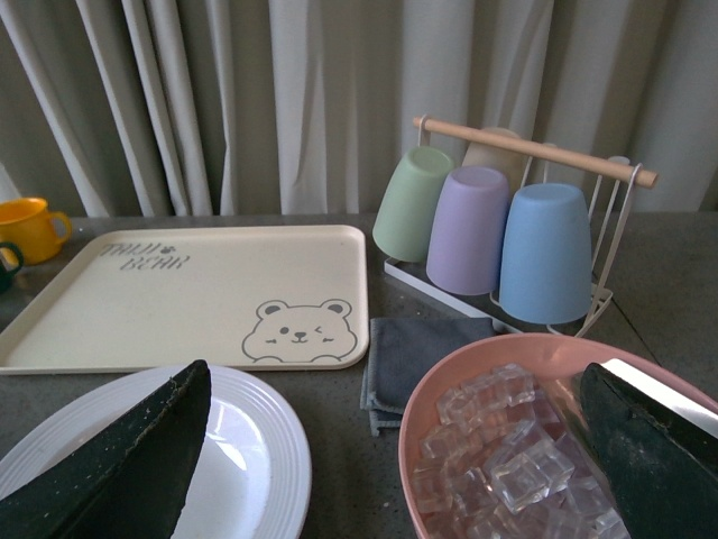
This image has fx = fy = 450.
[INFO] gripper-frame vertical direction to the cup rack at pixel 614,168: Down
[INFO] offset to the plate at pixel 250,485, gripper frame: 8.5 centimeters left, 21.7 centimeters down, 12.2 centimeters forward
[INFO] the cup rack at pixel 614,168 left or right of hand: Right
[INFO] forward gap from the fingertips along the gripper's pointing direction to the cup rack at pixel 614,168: 29.2 centimeters
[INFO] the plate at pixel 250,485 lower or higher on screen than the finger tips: Lower
